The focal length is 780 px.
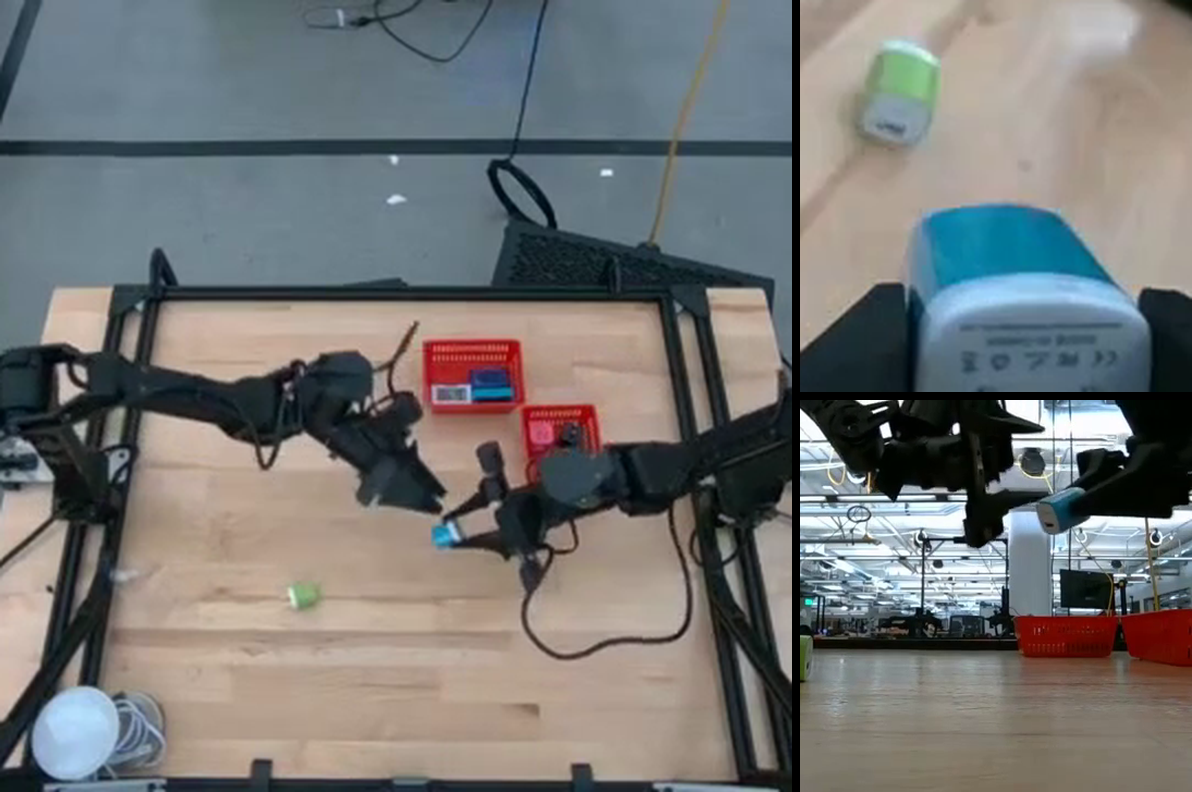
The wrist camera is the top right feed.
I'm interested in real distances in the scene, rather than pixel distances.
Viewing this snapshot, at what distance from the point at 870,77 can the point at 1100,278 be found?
24.4cm

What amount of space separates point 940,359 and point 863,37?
30.2cm

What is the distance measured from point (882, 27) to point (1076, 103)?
4.33 inches

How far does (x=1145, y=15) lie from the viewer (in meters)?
0.523

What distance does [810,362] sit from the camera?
0.258ft

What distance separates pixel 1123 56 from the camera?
47.2 centimetres

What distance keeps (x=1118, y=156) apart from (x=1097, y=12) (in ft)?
0.442

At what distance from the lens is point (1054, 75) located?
1.389 ft

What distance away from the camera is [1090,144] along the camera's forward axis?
395mm

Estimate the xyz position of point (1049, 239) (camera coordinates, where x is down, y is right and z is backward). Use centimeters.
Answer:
(0.6, 0.7, -10.8)

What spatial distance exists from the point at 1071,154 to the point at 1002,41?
83 millimetres

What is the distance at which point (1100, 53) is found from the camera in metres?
0.461

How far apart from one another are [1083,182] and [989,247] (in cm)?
27.0

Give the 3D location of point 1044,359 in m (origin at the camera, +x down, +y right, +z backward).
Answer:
(0.020, 0.006, -0.093)

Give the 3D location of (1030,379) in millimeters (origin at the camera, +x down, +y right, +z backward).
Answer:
(22, 4, -94)

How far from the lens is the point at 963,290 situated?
3.70 inches

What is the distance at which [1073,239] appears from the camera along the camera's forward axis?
0.111 meters

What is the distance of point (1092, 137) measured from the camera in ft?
1.311
